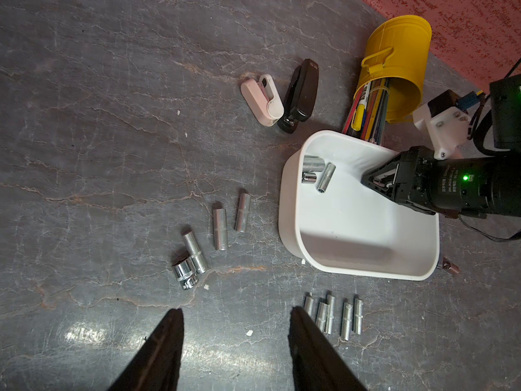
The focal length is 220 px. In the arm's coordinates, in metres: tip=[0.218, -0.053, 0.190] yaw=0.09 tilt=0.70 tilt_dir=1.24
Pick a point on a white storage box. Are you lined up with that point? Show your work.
White storage box: pixel (361, 237)
Spot straight below the gripper: (188, 265)
Error right in the picture ≈ 0.277 m
Error up in the picture ≈ 0.026 m
Picture right, in the arm's axes = (cos(yaw), sin(yaw)) = (cos(0.09), sin(0.09)) = (0.996, 0.090)
Picture up, in the arm's axes = (-sin(yaw), cos(yaw)) = (-0.090, 0.996)
Move = error right × picture right + error up × picture up = 0.277 × (0.996, 0.090) + 0.026 × (-0.090, 0.996) = (0.274, 0.051) m
New position = tip + move = (0.218, -0.053) + (0.274, 0.051) = (0.492, -0.002) m
Distance to move = √(0.274² + 0.051²) = 0.279 m
Lined up (within 0.02 m)? 0.279 ≥ 0.02, so no
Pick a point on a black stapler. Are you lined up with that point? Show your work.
Black stapler: pixel (300, 94)
Spot straight below the gripper: (188, 265)
Error right in the picture ≈ 0.143 m
Error up in the picture ≈ 0.210 m
Picture right, in the arm's axes = (cos(yaw), sin(yaw)) = (cos(0.09), sin(0.09)) = (0.996, 0.090)
Picture up, in the arm's axes = (-sin(yaw), cos(yaw)) = (-0.090, 0.996)
Move = error right × picture right + error up × picture up = 0.143 × (0.996, 0.090) + 0.210 × (-0.090, 0.996) = (0.124, 0.222) m
New position = tip + move = (0.218, -0.053) + (0.124, 0.222) = (0.342, 0.169) m
Distance to move = √(0.124² + 0.222²) = 0.254 m
Lined up (within 0.02 m)? 0.254 ≥ 0.02, so no
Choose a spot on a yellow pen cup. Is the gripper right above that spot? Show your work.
Yellow pen cup: pixel (395, 68)
Spot straight below the gripper: (188, 265)
Error right in the picture ≈ 0.283 m
Error up in the picture ≈ 0.255 m
Picture right, in the arm's axes = (cos(yaw), sin(yaw)) = (cos(0.09), sin(0.09)) = (0.996, 0.090)
Picture up, in the arm's axes = (-sin(yaw), cos(yaw)) = (-0.090, 0.996)
Move = error right × picture right + error up × picture up = 0.283 × (0.996, 0.090) + 0.255 × (-0.090, 0.996) = (0.259, 0.279) m
New position = tip + move = (0.218, -0.053) + (0.259, 0.279) = (0.477, 0.226) m
Distance to move = √(0.259² + 0.279²) = 0.381 m
Lined up (within 0.02 m)? 0.381 ≥ 0.02, so no
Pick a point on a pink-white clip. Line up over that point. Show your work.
Pink-white clip: pixel (261, 100)
Spot straight below the gripper: (188, 265)
Error right in the picture ≈ 0.094 m
Error up in the picture ≈ 0.203 m
Picture right, in the arm's axes = (cos(yaw), sin(yaw)) = (cos(0.09), sin(0.09)) = (0.996, 0.090)
Picture up, in the arm's axes = (-sin(yaw), cos(yaw)) = (-0.090, 0.996)
Move = error right × picture right + error up × picture up = 0.094 × (0.996, 0.090) + 0.203 × (-0.090, 0.996) = (0.075, 0.211) m
New position = tip + move = (0.218, -0.053) + (0.075, 0.211) = (0.293, 0.158) m
Distance to move = √(0.075² + 0.211²) = 0.224 m
Already lined up (within 0.02 m)? 0.224 ≥ 0.02, so no
